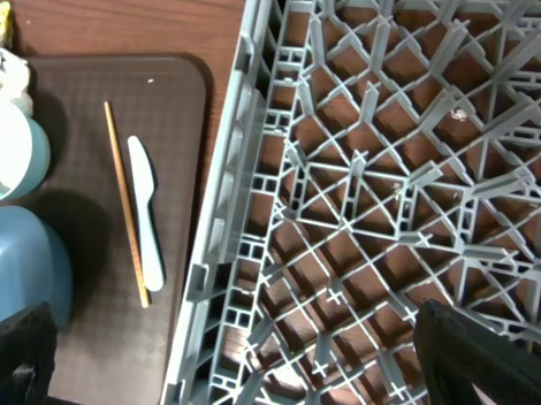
In 3D, how far are the fingertips from the blue plate at (2, 273)? No need to be exact. -> 45 centimeters.
